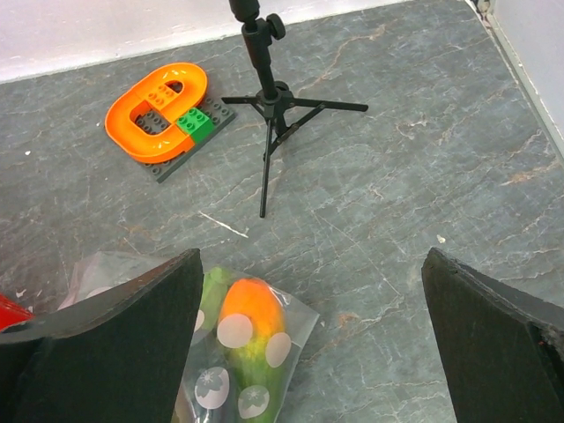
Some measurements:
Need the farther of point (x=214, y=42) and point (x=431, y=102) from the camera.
I think point (x=214, y=42).
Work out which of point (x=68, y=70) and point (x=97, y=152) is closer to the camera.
Closer: point (x=97, y=152)
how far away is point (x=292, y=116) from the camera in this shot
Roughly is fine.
It's 47 cm away.
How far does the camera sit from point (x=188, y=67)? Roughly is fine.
51 cm, roughly.
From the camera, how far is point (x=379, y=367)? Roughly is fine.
It's about 33 cm away.
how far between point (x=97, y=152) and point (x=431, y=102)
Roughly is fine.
43 cm
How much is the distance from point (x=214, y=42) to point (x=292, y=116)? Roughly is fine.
Roughly 20 cm in a straight line.
